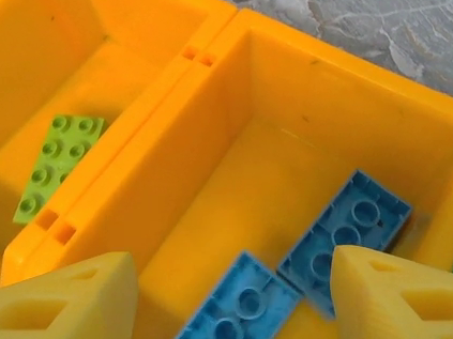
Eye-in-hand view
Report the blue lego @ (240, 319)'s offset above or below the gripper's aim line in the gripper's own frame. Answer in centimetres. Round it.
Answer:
down: 8 cm
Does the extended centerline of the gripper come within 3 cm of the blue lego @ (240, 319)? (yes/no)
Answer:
no
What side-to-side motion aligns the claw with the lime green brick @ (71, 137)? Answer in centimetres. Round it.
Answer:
left: 9 cm
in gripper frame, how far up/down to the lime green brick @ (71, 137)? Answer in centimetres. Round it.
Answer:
down: 4 cm
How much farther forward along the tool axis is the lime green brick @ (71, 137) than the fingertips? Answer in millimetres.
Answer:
135 mm
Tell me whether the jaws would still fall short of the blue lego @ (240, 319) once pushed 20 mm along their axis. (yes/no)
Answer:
yes
